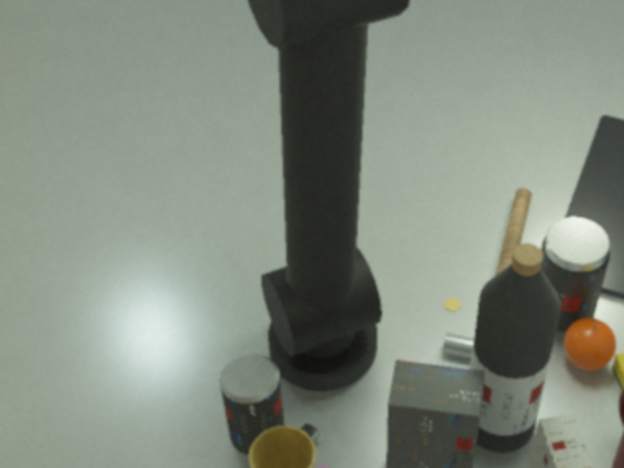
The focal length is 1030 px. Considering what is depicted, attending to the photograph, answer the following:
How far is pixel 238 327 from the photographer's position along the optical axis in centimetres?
137.0

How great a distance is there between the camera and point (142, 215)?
151.3 centimetres

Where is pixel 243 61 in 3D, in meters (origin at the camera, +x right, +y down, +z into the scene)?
(-0.113, -0.288, 1.746)

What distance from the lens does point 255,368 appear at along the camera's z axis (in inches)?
46.31

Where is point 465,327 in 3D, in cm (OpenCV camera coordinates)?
(20.2, 12.4, 135.2)

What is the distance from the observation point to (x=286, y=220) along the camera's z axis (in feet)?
3.688

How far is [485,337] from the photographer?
1088 mm

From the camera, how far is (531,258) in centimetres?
102.0

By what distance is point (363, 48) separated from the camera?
3.020ft

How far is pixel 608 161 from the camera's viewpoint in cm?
153.6

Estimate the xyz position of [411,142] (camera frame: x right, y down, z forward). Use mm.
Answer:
(154, -143, 1599)

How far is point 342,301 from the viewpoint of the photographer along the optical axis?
1.215 metres
